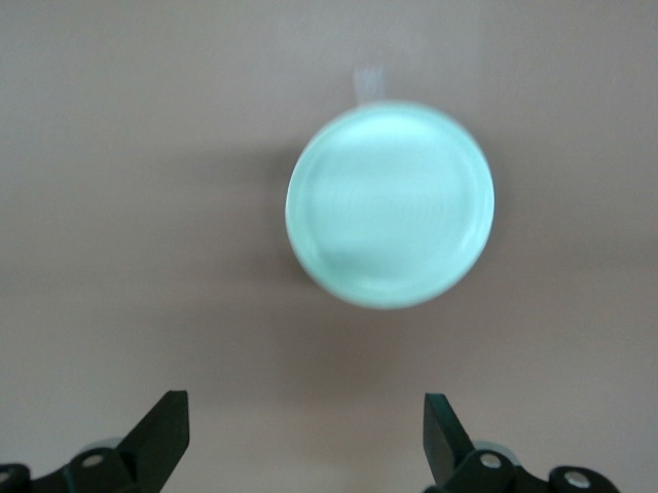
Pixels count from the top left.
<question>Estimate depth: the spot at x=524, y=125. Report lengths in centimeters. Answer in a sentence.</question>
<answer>It's about 34.2cm away.</answer>
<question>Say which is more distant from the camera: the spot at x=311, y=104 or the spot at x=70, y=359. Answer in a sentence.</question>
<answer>The spot at x=70, y=359 is farther.</answer>
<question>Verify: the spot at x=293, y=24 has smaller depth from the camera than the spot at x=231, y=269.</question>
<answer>yes</answer>
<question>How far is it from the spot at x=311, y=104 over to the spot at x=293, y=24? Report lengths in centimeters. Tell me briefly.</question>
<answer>Around 6.2cm.</answer>
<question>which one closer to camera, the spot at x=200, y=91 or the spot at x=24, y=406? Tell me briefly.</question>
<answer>Looks like the spot at x=200, y=91.</answer>
